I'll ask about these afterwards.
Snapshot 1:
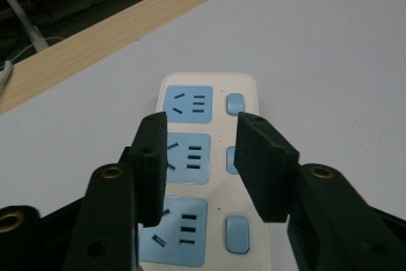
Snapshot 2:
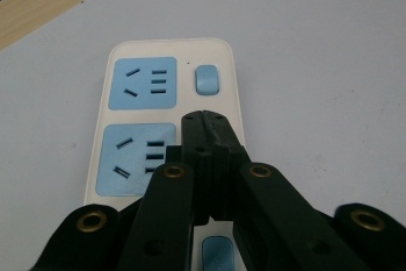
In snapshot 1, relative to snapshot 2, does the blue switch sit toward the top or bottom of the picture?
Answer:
bottom
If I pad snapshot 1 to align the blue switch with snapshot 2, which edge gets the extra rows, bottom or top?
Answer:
bottom
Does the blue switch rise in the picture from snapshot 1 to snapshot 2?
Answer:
yes
